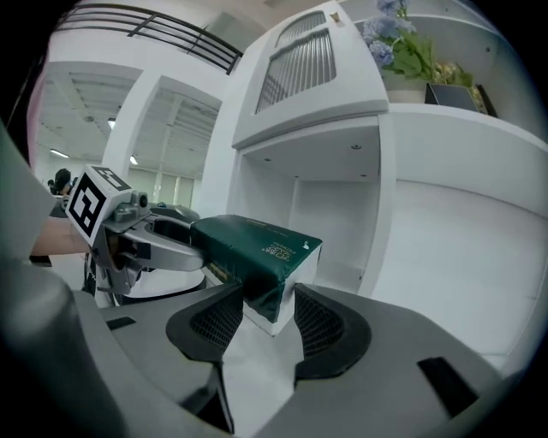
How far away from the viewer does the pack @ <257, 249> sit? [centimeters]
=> 10.8 cm
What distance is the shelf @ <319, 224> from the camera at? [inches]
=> 15.8 in
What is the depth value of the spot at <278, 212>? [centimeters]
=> 40.2 cm
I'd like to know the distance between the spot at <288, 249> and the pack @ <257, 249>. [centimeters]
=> 2.7 cm
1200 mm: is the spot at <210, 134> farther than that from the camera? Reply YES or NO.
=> YES
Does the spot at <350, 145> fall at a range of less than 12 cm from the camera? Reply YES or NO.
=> NO
